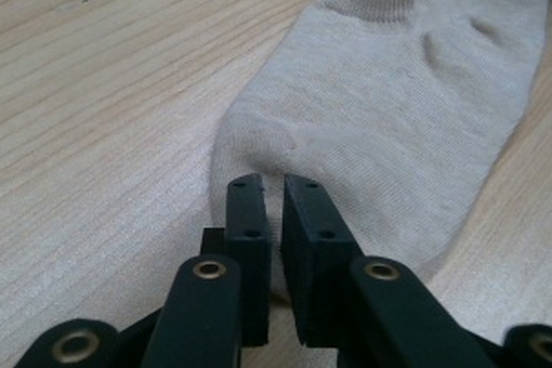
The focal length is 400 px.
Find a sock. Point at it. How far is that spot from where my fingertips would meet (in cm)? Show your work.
Where the fingertips would meet: pixel (267, 212), depth ≈ 11.4 cm
Sock: pixel (379, 108), depth ≈ 13.5 cm
Forward = object depth − fingertip depth = 13.5 − 11.4 = 2.1 cm
Right of the fingertips ≈ 4.0 cm
Down from the fingertips ≈ -3.4 cm
Total distance = √(forward² + right² + down²) = √(2.1² + 4.0² + (-3.4)²) = 5.7 cm
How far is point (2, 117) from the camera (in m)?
0.130
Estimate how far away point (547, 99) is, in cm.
14.5
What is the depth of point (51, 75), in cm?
13.9
